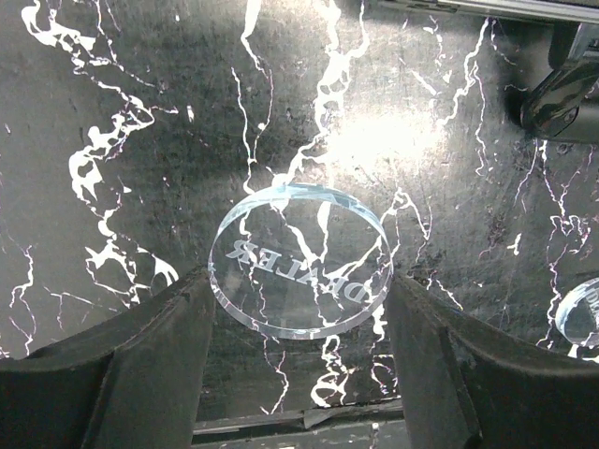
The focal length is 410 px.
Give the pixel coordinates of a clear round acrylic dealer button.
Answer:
(299, 258)

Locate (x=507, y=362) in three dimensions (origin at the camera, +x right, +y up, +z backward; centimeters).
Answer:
(3.3, -2.2, -6.4)

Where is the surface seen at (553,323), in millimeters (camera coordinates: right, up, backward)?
(192, -74, -298)

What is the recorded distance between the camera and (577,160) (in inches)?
9.48

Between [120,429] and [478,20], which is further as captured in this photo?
[478,20]

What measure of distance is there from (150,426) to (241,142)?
0.160 meters

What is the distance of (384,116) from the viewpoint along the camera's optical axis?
0.220 m

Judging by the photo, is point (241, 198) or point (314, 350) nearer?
point (241, 198)

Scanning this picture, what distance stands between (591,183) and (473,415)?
9.59 inches

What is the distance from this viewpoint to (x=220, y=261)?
14.2cm

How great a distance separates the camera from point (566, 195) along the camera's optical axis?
0.251m

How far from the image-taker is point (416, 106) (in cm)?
21.9

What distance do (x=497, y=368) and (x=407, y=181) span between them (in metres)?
0.185

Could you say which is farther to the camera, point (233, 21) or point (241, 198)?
point (241, 198)

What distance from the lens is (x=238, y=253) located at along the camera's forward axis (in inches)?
5.54

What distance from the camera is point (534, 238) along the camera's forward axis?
26.3 centimetres

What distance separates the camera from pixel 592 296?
28.3 cm

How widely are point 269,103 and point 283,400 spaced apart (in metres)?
0.221
